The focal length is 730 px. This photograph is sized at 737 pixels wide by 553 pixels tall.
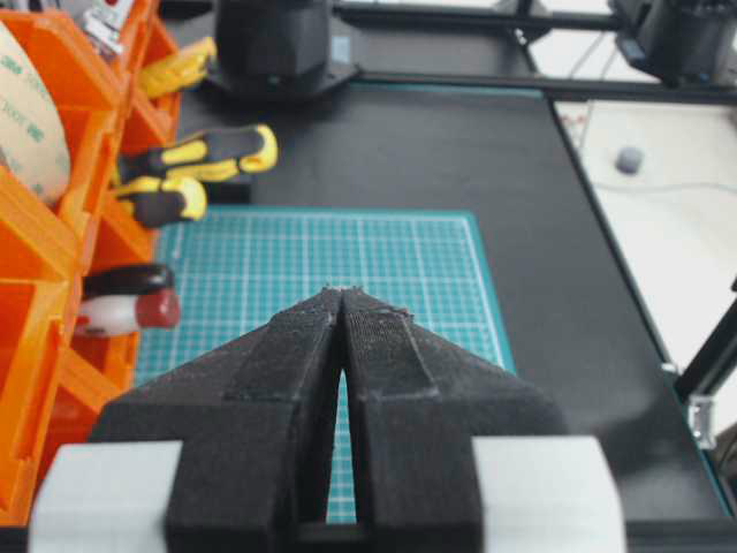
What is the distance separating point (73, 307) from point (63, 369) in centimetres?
5.3

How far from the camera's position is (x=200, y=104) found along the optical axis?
0.758 m

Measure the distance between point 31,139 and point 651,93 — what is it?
2.518 ft

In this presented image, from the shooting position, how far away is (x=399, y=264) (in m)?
0.622

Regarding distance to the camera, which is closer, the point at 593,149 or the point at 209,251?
the point at 209,251

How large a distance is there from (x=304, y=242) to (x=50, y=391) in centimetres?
40.7

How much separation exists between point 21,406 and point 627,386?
458 mm

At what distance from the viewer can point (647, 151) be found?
2062 millimetres

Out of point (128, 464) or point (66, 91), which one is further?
point (66, 91)

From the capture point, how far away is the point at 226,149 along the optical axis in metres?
0.422

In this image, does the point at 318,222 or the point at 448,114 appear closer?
the point at 318,222

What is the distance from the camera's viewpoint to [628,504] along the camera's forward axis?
0.484 metres

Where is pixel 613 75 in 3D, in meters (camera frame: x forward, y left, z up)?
(0.945, -0.334, 0.254)

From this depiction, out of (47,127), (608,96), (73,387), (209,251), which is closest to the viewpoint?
(47,127)

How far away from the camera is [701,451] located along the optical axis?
519mm

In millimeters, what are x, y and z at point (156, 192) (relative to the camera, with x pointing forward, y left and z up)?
(394, 107, 43)

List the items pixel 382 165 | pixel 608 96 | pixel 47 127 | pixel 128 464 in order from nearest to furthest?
1. pixel 128 464
2. pixel 47 127
3. pixel 382 165
4. pixel 608 96

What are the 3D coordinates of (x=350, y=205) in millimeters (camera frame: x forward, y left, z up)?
(669, 4, 61)

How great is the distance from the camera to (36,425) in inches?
8.82

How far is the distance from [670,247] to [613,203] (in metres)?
0.185

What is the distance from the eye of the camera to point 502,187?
71.0 cm

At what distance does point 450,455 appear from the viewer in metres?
0.068

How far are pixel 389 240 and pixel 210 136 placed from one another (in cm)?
25.2
